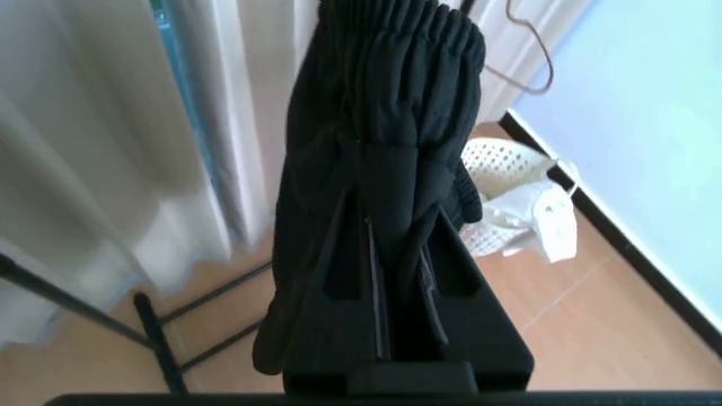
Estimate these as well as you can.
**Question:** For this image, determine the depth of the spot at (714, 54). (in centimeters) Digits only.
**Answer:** 104.2

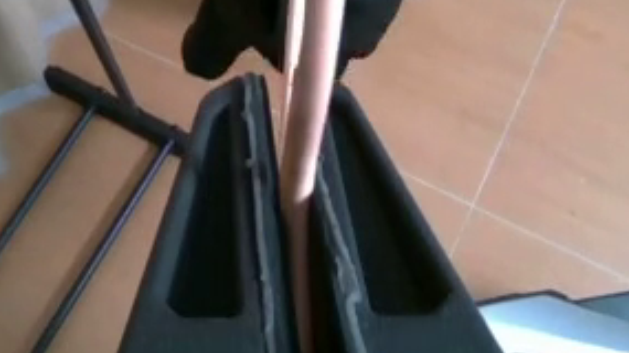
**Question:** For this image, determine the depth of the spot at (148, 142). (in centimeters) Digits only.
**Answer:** 123.8

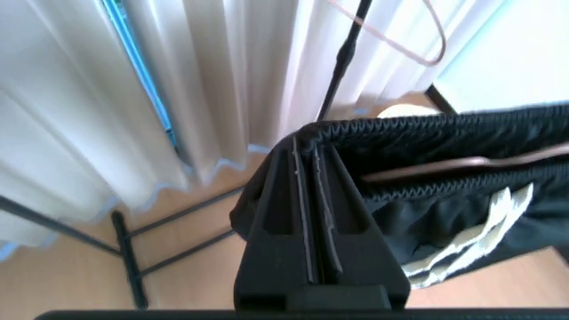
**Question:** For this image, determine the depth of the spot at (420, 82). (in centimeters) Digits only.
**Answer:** 148.4

